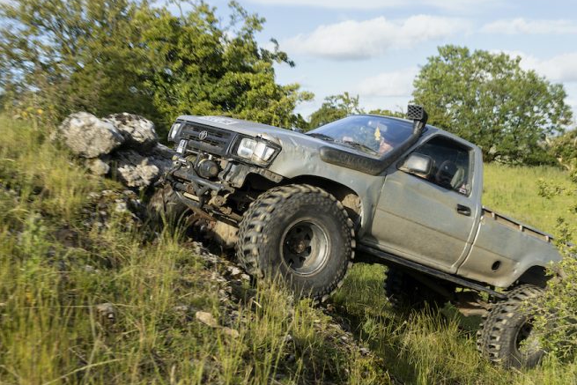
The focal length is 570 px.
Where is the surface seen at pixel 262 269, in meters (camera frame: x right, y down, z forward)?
(-0.21, 0.61, 4.50)

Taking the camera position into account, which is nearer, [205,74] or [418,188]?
[418,188]

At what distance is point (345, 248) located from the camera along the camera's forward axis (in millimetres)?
4834

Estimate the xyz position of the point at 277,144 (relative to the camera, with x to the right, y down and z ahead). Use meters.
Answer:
(-0.09, -0.39, 4.71)

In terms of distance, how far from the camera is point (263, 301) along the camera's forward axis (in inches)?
176

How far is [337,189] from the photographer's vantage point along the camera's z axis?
17.1ft

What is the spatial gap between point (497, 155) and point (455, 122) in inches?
195

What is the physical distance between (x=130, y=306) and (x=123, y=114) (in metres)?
4.00

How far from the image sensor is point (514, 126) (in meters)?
51.3

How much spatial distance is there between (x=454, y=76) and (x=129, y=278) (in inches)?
2159

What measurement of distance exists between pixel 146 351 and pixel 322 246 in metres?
2.04

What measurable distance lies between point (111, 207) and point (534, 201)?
20.6 meters

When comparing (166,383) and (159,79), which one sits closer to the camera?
(166,383)

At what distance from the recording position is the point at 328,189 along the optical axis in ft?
17.2

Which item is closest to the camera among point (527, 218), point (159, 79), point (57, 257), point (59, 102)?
point (57, 257)

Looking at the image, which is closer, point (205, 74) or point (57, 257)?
point (57, 257)

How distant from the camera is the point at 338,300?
22.0 feet

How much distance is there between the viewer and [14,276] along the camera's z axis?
11.0 feet

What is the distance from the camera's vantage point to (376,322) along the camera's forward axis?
6.51m

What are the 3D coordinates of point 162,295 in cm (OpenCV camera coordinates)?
(-83, 68, 376)

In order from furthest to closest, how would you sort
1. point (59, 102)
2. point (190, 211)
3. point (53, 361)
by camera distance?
point (59, 102) → point (190, 211) → point (53, 361)

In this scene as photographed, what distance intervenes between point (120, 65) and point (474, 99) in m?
45.0

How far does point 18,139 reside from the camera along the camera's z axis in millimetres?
5931
